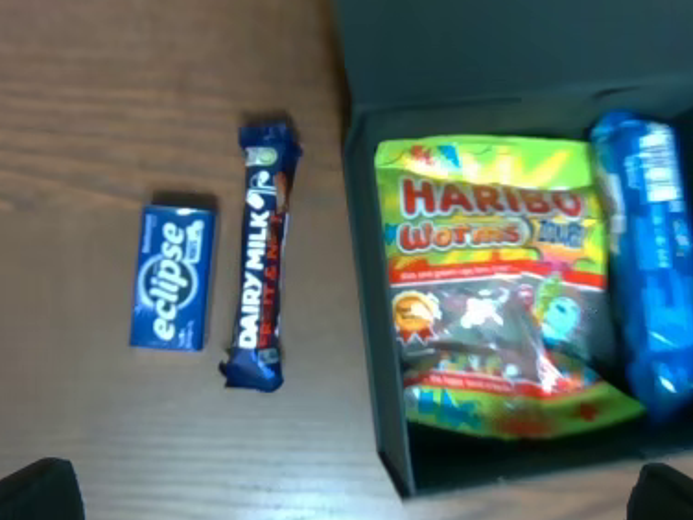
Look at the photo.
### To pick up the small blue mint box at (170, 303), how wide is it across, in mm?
Maybe 38 mm.

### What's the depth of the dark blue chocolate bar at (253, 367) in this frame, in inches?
12.7 in from the camera.

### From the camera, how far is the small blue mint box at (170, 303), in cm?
Somewhere near 32.1 cm.

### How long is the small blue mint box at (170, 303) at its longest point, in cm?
I'd say 7.7 cm.

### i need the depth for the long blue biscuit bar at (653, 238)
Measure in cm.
Roughly 32.4 cm.

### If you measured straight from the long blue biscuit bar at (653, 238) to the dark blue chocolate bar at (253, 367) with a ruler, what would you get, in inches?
Straight line: 8.9 in.

